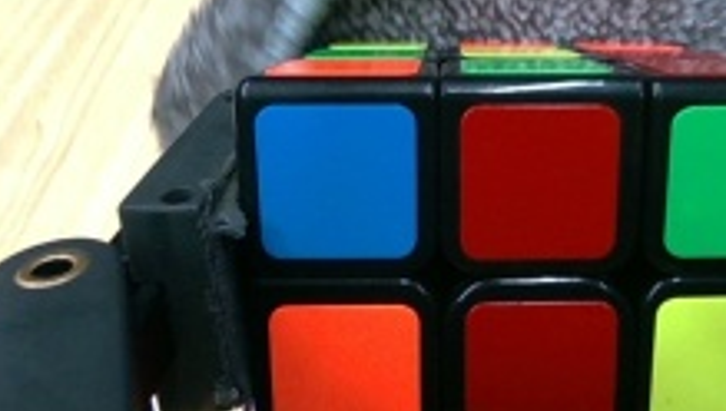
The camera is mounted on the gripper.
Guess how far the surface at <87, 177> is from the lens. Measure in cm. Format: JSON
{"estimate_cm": 29.0}
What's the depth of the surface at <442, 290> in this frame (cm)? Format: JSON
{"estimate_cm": 7.7}
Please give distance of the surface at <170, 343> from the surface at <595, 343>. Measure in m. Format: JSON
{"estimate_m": 0.045}
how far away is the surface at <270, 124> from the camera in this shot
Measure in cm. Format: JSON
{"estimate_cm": 7.3}
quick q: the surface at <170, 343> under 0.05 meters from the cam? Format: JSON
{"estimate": false}
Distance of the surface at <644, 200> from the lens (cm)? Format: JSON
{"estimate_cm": 7.1}
